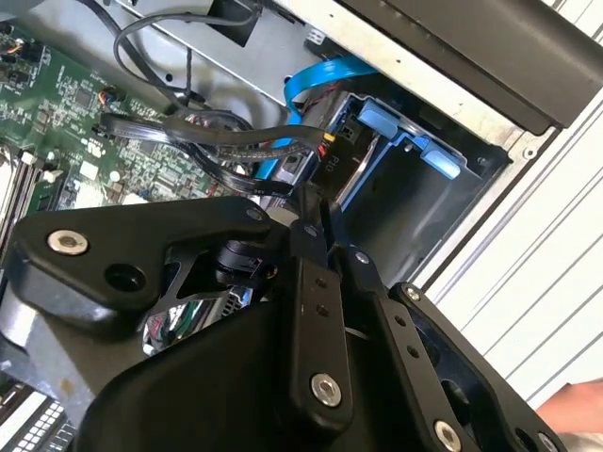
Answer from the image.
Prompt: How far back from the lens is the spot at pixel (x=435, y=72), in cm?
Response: 13.4 cm, roughly.

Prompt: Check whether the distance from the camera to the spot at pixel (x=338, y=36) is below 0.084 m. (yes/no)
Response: No

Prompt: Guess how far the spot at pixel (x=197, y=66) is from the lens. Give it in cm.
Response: Around 28.6 cm.

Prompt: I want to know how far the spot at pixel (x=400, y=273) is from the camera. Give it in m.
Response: About 0.190 m.

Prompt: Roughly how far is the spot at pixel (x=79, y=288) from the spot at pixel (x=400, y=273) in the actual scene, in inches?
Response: Looks like 6.1 in.

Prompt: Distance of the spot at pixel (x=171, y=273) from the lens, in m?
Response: Maybe 0.094 m.

